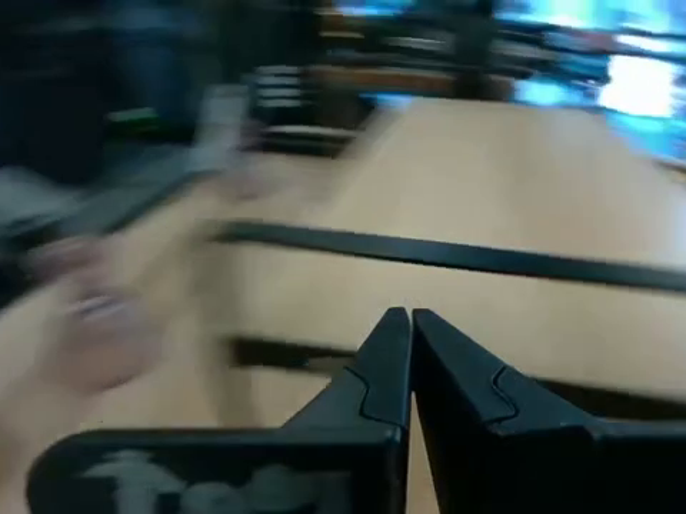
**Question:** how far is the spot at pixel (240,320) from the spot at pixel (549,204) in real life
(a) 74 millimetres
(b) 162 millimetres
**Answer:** (b) 162 millimetres

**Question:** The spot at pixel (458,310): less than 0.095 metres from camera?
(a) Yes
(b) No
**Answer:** (b) No

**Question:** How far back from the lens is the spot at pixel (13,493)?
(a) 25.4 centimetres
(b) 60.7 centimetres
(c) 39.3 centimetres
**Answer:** (a) 25.4 centimetres

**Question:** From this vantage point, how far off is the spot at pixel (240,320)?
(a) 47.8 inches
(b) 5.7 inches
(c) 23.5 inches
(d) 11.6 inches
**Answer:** (b) 5.7 inches

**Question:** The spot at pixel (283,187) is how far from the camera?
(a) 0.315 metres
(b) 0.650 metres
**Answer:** (b) 0.650 metres

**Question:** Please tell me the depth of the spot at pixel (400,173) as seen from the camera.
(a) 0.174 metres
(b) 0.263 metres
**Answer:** (b) 0.263 metres

